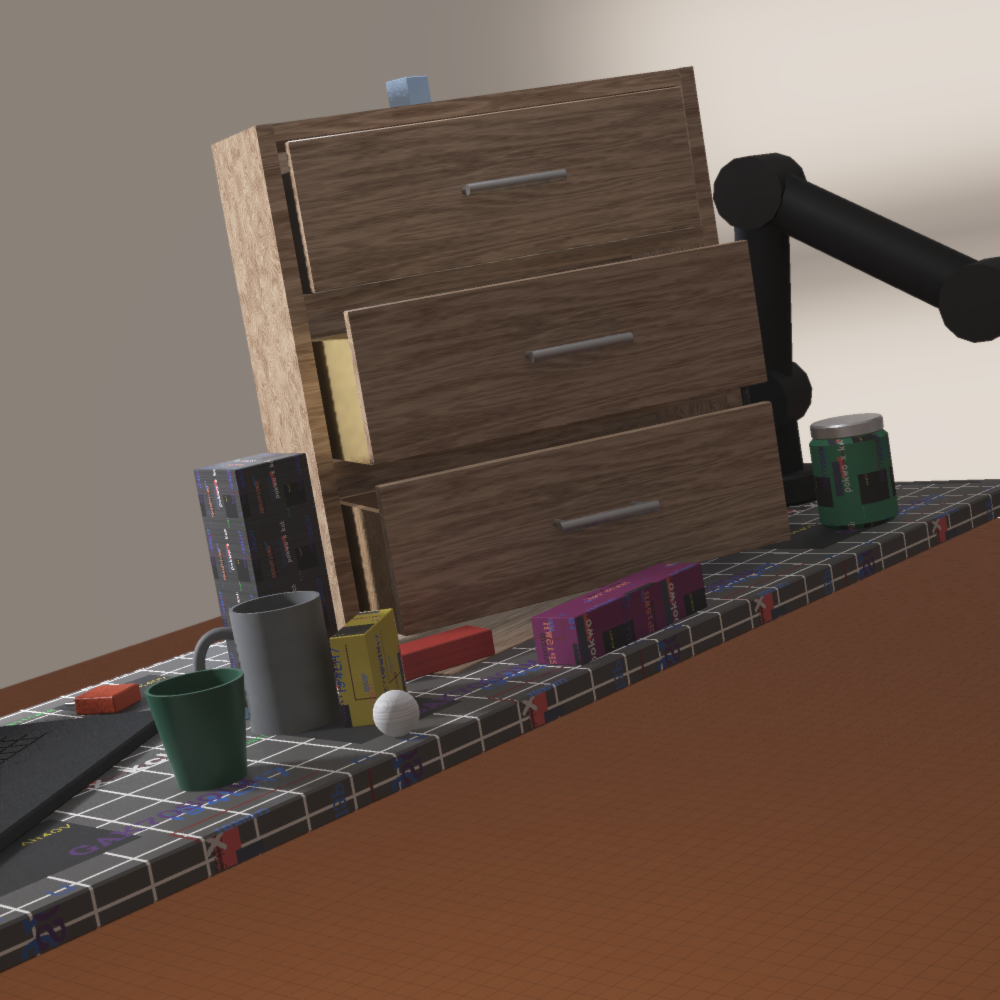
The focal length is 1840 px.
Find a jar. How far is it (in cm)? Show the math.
Position in the image: (853, 471)
Edge pixels: (845, 415), (860, 528)
Size in the image = √((860 − 845)² + (528 − 415)²) = 114 px
Real size ≈ 11.8 cm
Depth = focal length × real size / size in the image = 1840 × 11.8 / 114 = 190.5 cm
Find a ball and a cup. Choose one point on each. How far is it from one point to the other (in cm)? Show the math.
Ball: at (396, 713), depth ≈ 137.4 cm
Cup: at (202, 726), depth ≈ 131.9 cm
Difference in the image plane ≈ 13.6 cm
Depth difference = 137.4 − 131.9 = 5.5 cm
Distance = √(difference in the image plane² + depth difference²) = √(13.6² + 5.5²) = 14.7 cm
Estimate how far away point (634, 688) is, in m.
4.984
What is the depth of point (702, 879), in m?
3.505
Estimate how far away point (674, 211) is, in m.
1.827
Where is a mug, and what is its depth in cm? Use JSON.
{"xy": [281, 662], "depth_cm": 144.5}
